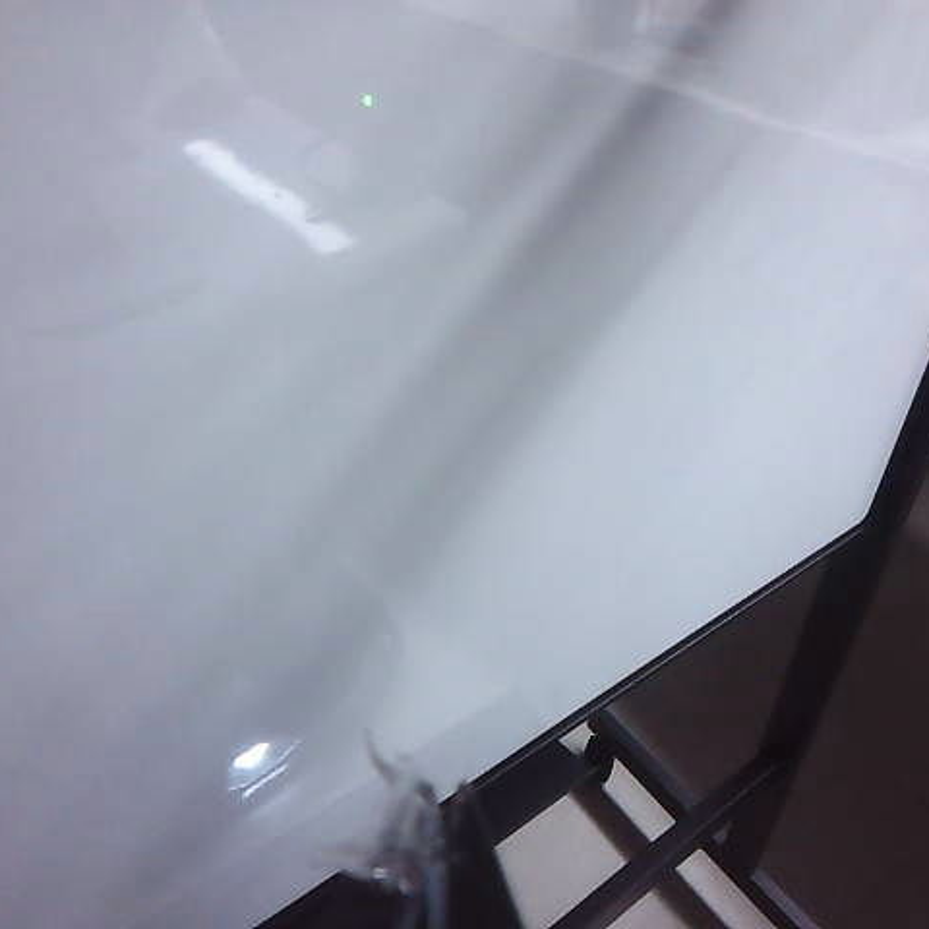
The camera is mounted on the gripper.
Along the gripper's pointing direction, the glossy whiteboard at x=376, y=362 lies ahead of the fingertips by 22.0 centimetres.
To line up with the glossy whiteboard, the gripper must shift left.
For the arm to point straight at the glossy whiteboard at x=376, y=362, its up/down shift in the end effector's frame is 3.7 centimetres down.
